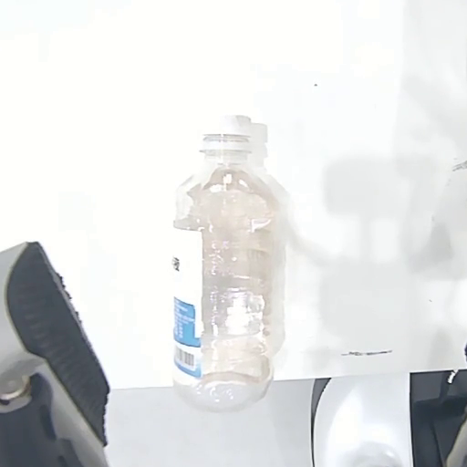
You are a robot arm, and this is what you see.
**What does the bottle at (x=229, y=212) measure lengthwise? Tell me briefly.**
The longest side of the bottle at (x=229, y=212) is approximately 18.9cm.

